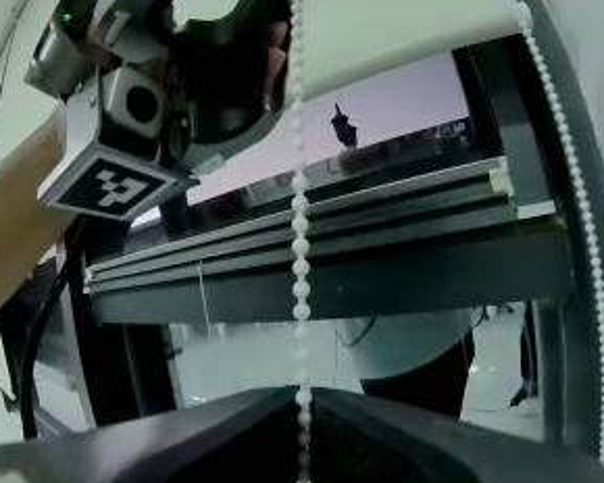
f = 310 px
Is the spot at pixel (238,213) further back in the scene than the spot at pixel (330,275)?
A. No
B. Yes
B. Yes
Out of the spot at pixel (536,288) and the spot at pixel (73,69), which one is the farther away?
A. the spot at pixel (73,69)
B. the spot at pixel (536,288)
B. the spot at pixel (536,288)
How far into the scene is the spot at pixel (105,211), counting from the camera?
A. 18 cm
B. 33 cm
A. 18 cm
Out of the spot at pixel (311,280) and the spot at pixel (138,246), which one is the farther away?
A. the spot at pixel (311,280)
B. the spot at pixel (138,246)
B. the spot at pixel (138,246)
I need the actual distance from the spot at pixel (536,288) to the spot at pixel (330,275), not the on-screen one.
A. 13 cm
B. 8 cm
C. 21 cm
C. 21 cm
